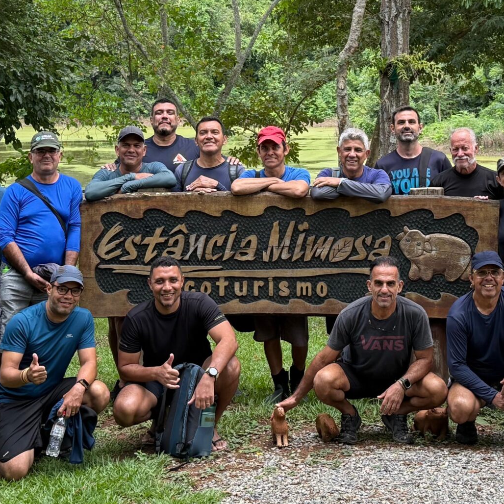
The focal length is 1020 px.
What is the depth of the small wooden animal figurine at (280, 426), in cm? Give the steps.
Endpoints: (276, 406), (283, 447)
Real size ≈ 22.9 cm
Size in pixels = √((283 - 276)² + (447 - 406)²) = 42 px
Depth = focal length · real size / size in pixels = 1020 · 22.9 / 42 = 556.1 cm
